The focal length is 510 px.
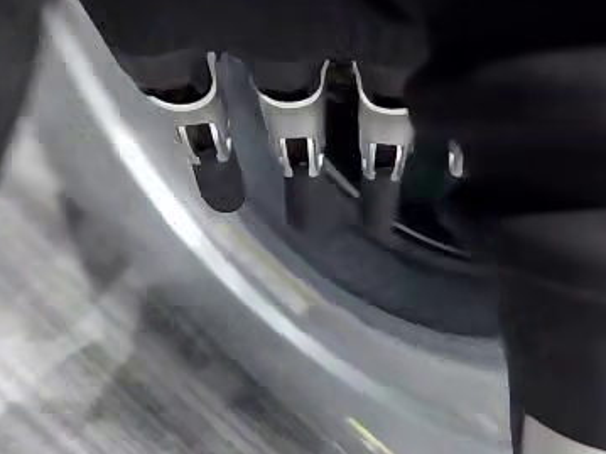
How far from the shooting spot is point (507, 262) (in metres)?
0.061

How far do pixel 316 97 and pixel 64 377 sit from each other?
52.8cm

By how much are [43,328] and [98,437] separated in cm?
13.0

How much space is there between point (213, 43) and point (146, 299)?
55.7 centimetres

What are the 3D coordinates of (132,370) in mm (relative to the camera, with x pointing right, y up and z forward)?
(-183, -159, 584)

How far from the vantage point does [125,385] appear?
0.575m

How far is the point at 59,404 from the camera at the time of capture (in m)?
0.561

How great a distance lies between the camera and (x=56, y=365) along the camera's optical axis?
1.891ft

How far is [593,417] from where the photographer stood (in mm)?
65

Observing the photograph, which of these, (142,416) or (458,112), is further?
(142,416)

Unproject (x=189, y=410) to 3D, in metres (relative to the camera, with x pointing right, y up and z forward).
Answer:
(-0.124, -0.204, 0.573)

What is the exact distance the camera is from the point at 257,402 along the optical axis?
1.921ft

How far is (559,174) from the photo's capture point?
0.176 feet

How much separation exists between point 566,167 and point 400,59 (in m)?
0.035

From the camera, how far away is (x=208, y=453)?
55.8 centimetres

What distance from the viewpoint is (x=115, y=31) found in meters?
0.100

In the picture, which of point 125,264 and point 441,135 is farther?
point 125,264

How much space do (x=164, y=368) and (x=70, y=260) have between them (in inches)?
6.21

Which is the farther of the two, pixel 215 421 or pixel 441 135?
pixel 215 421

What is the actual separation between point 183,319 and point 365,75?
527 mm

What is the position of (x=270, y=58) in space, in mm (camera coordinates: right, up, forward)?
(-5, 29, 96)
